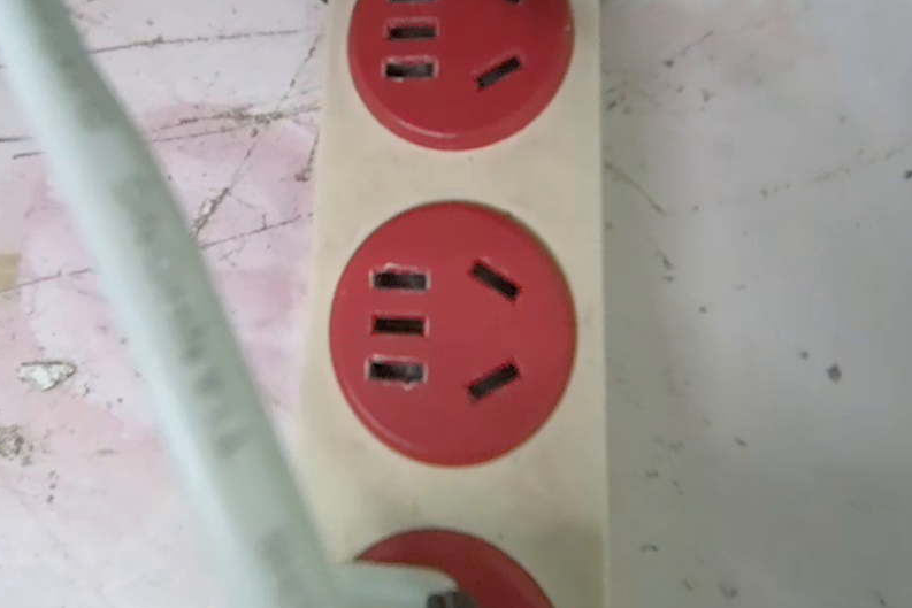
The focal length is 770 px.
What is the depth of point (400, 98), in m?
0.12
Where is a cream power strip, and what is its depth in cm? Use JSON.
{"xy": [462, 190], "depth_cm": 11.9}
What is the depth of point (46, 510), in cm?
15.6
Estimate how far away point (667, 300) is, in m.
0.14
